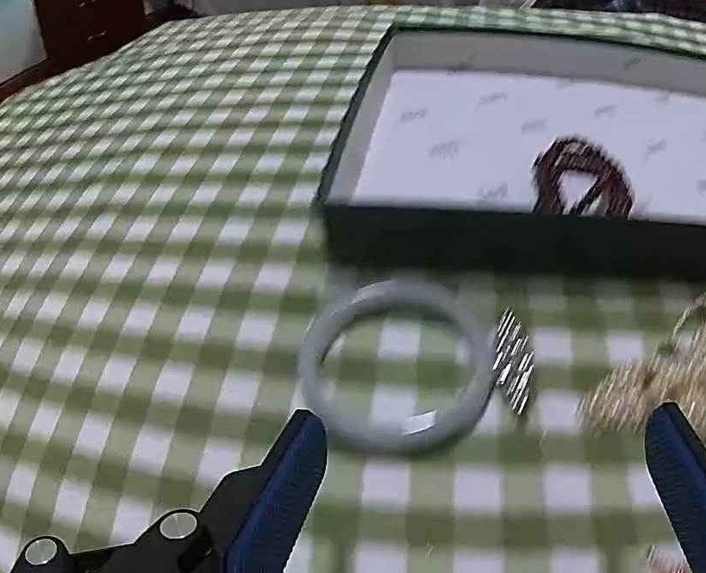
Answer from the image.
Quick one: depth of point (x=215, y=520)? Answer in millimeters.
81 mm
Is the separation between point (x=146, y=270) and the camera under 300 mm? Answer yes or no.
yes
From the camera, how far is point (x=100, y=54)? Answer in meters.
1.813 m
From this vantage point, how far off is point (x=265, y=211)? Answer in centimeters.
26.1 cm
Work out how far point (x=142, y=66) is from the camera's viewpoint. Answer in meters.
0.442 m
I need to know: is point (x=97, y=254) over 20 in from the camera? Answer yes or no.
no
